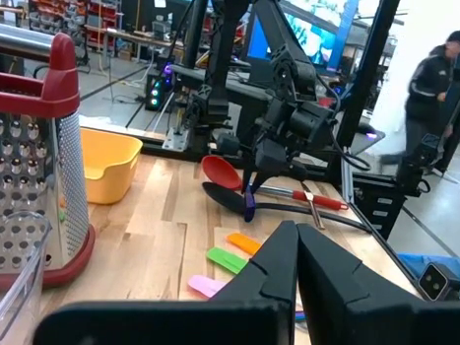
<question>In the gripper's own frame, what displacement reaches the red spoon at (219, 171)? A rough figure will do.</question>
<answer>0.09m left / 0.12m down / 0.42m forward</answer>
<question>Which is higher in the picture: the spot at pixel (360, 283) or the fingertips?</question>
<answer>the fingertips</answer>
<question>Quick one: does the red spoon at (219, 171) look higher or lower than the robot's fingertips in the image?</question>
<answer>higher</answer>
